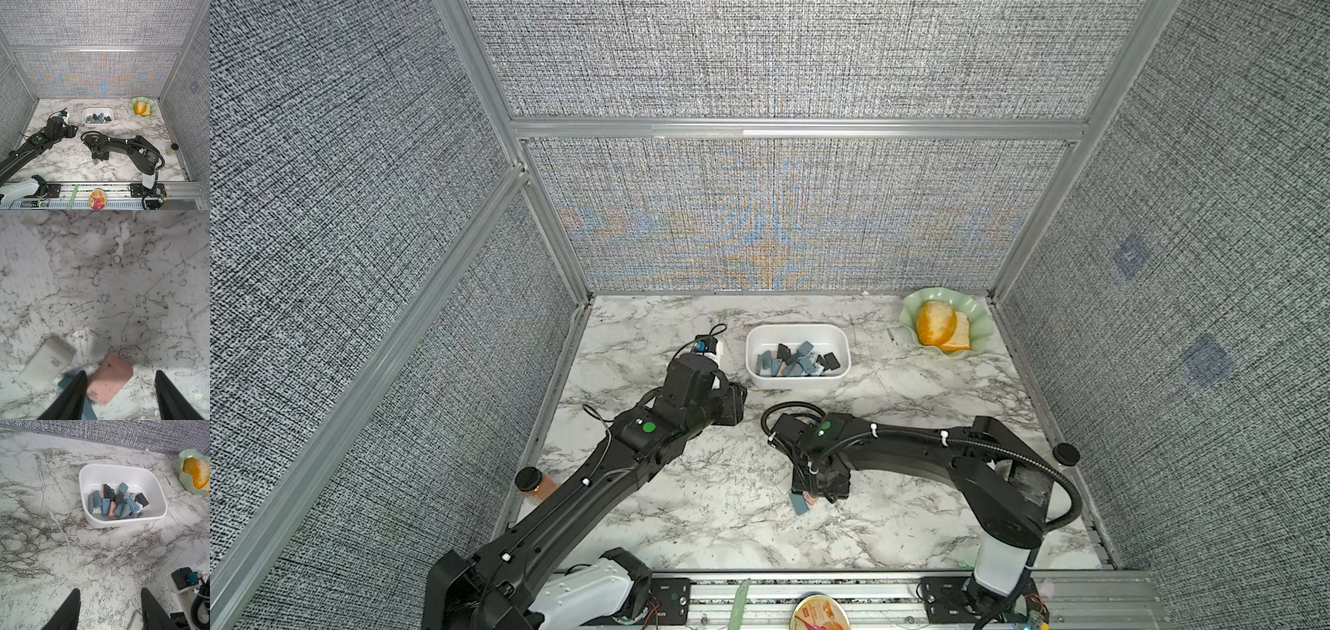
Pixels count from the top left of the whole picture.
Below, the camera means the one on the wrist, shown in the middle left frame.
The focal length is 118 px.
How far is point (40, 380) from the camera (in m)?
0.10
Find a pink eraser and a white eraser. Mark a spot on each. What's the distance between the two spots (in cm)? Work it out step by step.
Pink eraser: pixel (111, 380), depth ≈ 10.3 cm
White eraser: pixel (47, 361), depth ≈ 9.6 cm
Gap in the image plane ≈ 5.4 cm
Depth gap = 10.3 - 9.6 = 0.7 cm
Distance = √(gap in the image plane² + depth gap²) = √(5.4² + 0.7²) = 5.4 cm
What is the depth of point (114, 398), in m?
0.12
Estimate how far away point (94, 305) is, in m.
0.09
